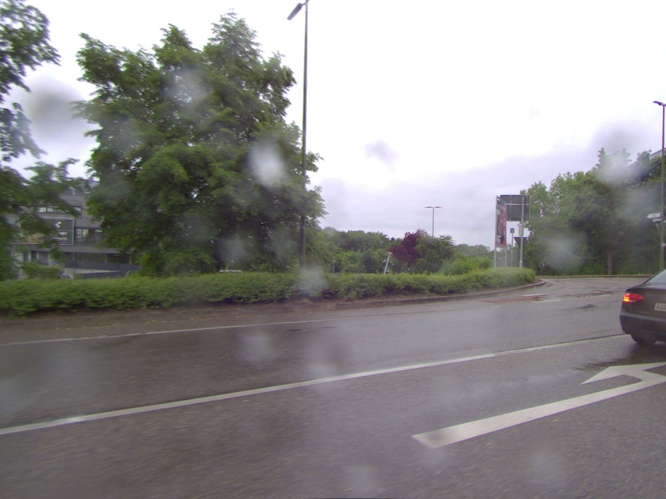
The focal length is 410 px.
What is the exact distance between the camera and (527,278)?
18.8 metres

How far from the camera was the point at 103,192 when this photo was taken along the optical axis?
10535 mm

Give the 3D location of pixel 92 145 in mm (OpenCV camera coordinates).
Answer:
(-7065, -2952, 12528)

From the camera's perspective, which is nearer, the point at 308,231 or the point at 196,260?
the point at 196,260

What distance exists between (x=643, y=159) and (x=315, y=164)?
36166 millimetres

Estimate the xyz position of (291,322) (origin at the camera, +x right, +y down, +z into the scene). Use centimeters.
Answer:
(-103, 173, 1023)

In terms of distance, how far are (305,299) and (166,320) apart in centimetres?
317

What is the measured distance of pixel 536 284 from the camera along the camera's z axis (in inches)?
681

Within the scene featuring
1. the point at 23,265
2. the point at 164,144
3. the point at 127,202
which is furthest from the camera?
the point at 127,202

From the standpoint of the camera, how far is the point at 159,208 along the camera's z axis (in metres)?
11.8

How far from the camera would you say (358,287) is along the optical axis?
11.4 meters

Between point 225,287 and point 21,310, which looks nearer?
point 21,310

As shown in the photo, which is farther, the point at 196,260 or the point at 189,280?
the point at 196,260

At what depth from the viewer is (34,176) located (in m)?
10.3

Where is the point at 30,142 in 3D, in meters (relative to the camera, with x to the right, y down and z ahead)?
(-6.29, -2.14, 8.94)

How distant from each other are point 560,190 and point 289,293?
53.0 m

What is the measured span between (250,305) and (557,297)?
955cm

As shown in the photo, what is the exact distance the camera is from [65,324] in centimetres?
717

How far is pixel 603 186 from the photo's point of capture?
3776 cm

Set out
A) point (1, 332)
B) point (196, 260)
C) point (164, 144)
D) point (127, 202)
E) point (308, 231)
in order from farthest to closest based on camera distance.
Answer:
1. point (308, 231)
2. point (127, 202)
3. point (196, 260)
4. point (164, 144)
5. point (1, 332)

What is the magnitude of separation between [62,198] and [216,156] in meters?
3.89

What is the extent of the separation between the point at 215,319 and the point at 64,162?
6.08 m

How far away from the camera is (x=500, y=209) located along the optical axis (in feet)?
66.0
